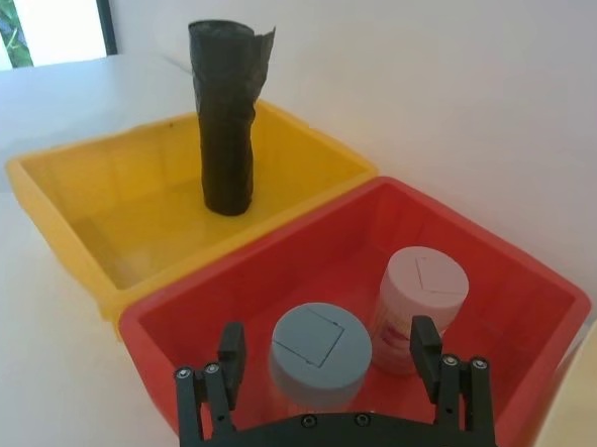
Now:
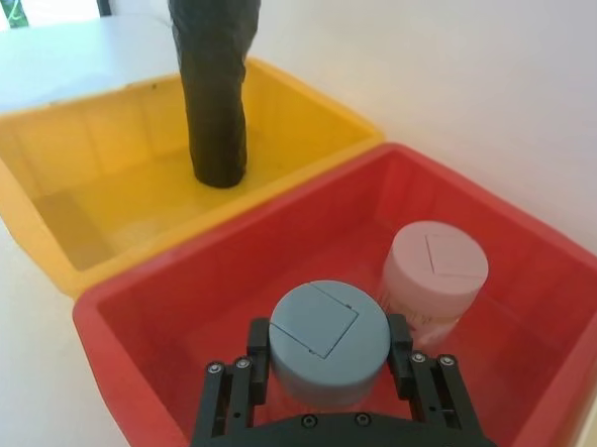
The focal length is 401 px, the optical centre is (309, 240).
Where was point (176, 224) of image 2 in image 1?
[190, 249]
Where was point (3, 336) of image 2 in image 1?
[39, 350]
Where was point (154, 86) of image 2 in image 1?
[170, 125]
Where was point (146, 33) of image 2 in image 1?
[154, 71]
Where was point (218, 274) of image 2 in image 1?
[235, 293]
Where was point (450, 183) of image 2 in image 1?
[435, 212]
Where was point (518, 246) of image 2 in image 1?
[495, 268]
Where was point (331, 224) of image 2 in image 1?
[331, 249]
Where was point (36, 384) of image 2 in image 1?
[72, 393]
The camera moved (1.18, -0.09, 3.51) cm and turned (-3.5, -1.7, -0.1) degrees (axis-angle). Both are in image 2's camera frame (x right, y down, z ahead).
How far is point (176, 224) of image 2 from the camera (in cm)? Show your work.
Match in image 1: (190, 249)
Lens distortion: small
Corrected for the turn = (190, 249) rotated by (3.5, 1.7, 0.1) degrees = (203, 224)
Shift in x = 203 - 176 = 27 px
Pixels from centre = 203 - 309 = -106 px
Depth = (focal length * move right - pixels from centre * move ahead) / shift = (401 * 1.18 - (-106) * 3.51) / 27 = (473.18 - (-372.06)) / 27 = 845.24 / 27 = 31.3 cm
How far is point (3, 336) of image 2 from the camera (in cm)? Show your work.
Match in image 1: (39, 350)
Lens distortion: small
Corrected for the turn = (39, 350) rotated by (3.5, 1.7, 0.1) degrees = (60, 322)
Shift in x = 60 - 3 = 57 px
Pixels from centre = 60 - 309 = -249 px
Depth = (focal length * move right - pixels from centre * move ahead) / shift = (401 * 1.18 - (-249) * 3.51) / 57 = (473.18 - (-873.99)) / 57 = 1347.17 / 57 = 23.6 cm
